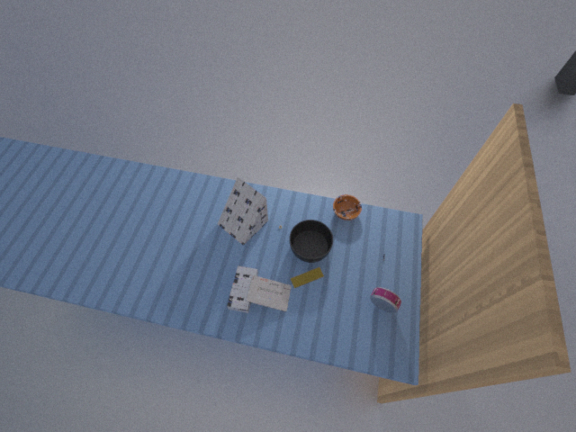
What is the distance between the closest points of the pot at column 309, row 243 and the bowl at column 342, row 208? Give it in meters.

0.068

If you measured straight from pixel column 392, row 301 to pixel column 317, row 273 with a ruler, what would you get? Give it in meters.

0.243

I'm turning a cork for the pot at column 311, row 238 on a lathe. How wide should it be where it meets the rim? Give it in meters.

0.133

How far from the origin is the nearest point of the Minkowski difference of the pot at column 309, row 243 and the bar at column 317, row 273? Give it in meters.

0.017

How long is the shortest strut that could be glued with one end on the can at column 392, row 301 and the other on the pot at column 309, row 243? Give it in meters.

0.171

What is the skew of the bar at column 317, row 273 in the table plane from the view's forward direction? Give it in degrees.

67

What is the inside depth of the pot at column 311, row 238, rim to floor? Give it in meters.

0.053

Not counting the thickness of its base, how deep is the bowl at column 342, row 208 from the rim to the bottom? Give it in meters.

0.032

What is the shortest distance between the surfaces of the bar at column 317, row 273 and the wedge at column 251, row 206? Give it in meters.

0.192

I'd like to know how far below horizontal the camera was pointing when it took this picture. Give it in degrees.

59

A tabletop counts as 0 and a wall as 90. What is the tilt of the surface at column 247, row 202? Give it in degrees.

49

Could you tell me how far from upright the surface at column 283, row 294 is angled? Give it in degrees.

73

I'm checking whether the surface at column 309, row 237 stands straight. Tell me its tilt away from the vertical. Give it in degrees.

90

